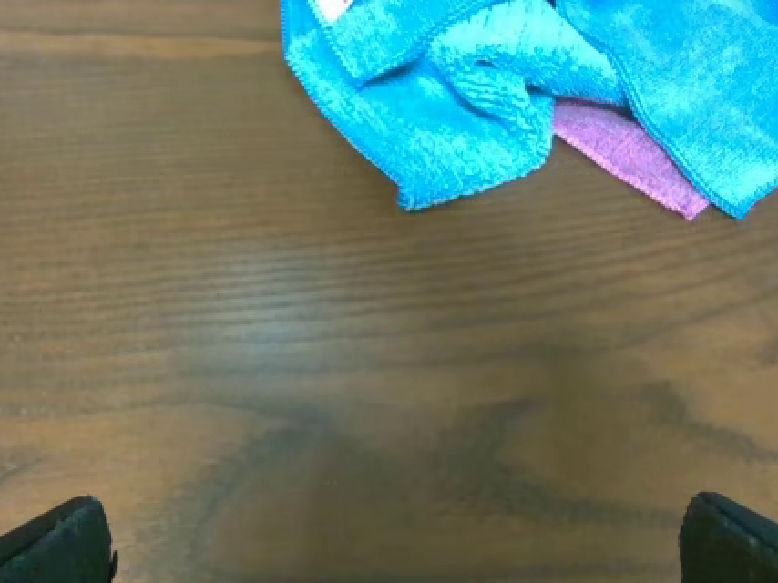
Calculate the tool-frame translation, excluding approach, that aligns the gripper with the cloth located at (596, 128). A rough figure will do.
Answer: It's 10 centimetres right and 4 centimetres up.
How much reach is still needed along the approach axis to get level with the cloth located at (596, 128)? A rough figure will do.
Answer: Approximately 21 centimetres.
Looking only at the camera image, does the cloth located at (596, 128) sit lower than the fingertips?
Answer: No.
